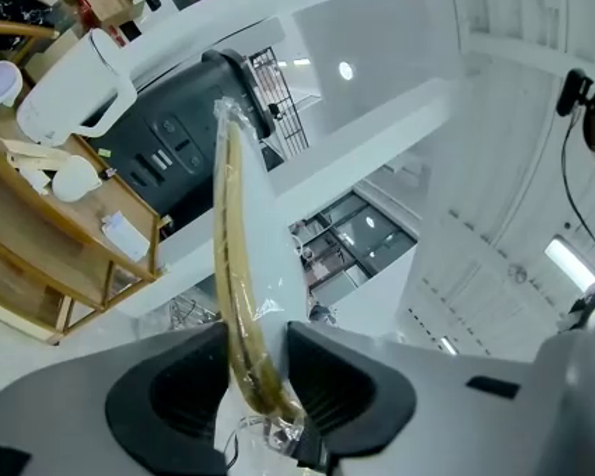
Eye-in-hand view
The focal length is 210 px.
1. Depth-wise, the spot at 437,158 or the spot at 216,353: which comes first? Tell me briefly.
I'd say the spot at 216,353.
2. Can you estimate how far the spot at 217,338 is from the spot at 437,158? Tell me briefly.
approx 98.9 in
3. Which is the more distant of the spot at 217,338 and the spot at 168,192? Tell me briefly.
The spot at 168,192 is deeper.
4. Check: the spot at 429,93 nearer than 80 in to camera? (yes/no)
yes
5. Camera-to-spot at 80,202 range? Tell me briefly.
Estimated at 12.6 in.
